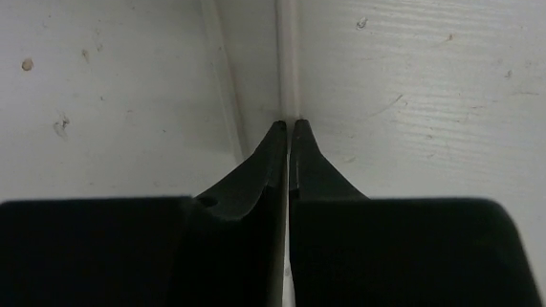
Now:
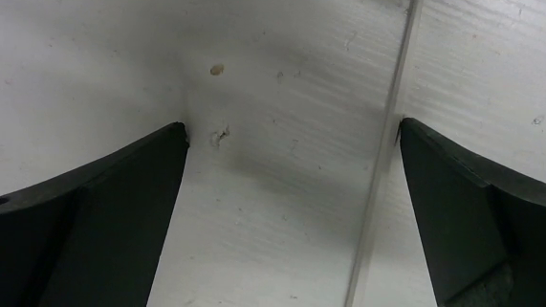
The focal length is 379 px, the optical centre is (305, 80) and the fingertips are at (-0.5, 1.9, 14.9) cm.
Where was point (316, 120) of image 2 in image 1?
[138, 85]
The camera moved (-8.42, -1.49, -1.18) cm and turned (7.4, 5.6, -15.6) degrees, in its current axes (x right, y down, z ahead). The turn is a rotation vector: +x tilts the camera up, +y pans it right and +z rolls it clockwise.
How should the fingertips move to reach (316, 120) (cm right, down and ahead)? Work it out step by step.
Same point in image 1: (138, 85)
Lens distortion: small
Without the rotation = (138, 85) rotated by (-7.4, -5.6, 15.6) degrees = (90, 82)
Shift in x = 90 - 316 = -226 px
Pixels from centre = 90 - 305 = -215 px
Depth = (focal length × move right - pixels from centre × move ahead) / shift = (379 × (-8.42) - (-215) × (-1.18)) / (-226) = (-3191.18 - 253.7) / (-226) = -3444.88 / (-226) = 15.2 cm
Right of the camera = (x - centre x) × depth / focal length = (316 - 305) × 15.2 / 379 = 0.4 cm
Down from the camera = (y - centre y) × depth / focal length = (120 - 80) × 15.2 / 379 = 1.6 cm
Offset = (right, down, depth) - fingertips = (0.4, 1.6, 15.2) - (-0.5, 1.9, 14.9) = (0.9, -0.3, 0.3) cm
If I closed now, would that point be between the fingertips? yes
